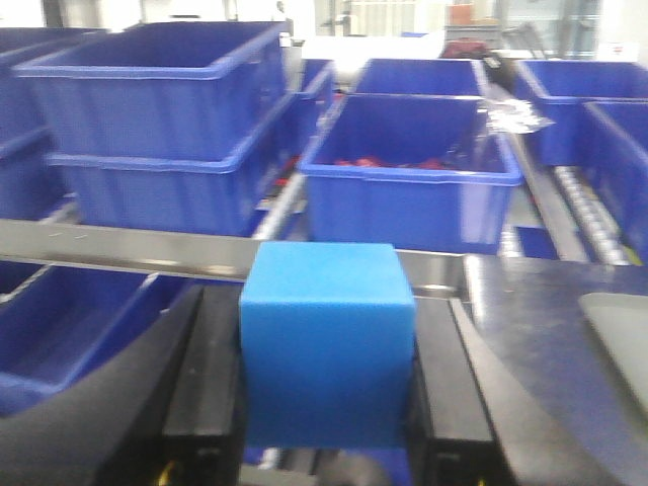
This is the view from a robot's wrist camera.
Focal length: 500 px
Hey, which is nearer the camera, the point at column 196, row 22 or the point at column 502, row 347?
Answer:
The point at column 502, row 347
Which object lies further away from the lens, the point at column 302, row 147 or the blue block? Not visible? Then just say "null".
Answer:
The point at column 302, row 147
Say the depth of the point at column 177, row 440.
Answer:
0.078 m
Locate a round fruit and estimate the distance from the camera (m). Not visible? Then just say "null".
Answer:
null
